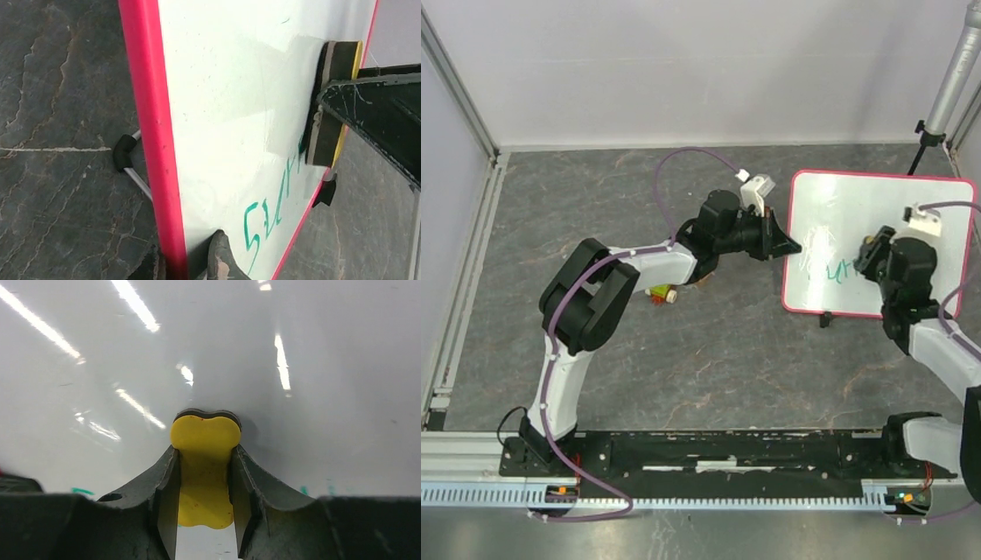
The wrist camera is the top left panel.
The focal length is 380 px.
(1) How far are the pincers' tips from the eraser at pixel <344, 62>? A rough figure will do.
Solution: about 136 millimeters
